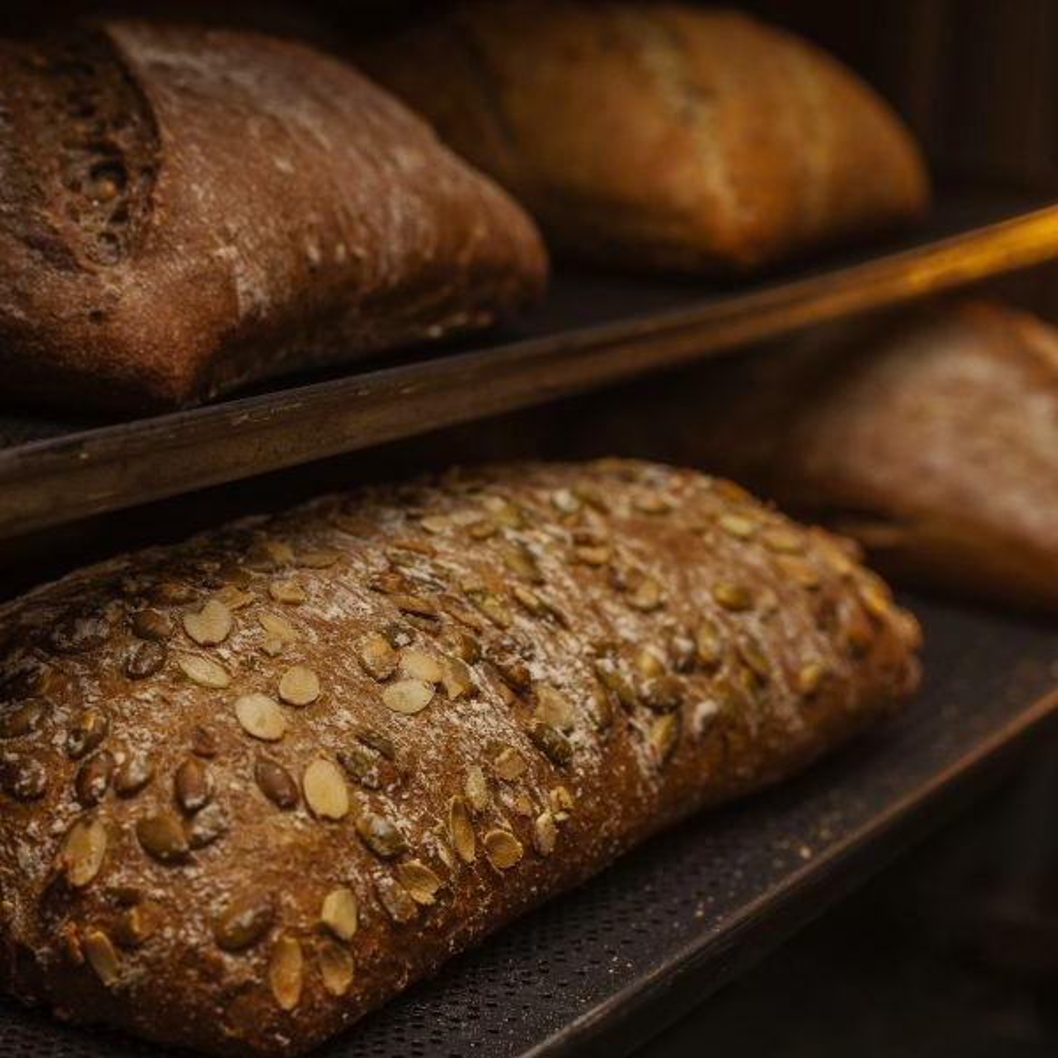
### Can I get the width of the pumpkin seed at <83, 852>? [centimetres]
0.7

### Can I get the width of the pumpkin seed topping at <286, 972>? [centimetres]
0.6

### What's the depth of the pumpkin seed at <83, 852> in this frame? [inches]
18.1

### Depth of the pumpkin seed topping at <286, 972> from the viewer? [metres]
0.457

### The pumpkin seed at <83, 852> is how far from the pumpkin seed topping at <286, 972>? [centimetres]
4.0

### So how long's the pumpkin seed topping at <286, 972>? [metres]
0.012

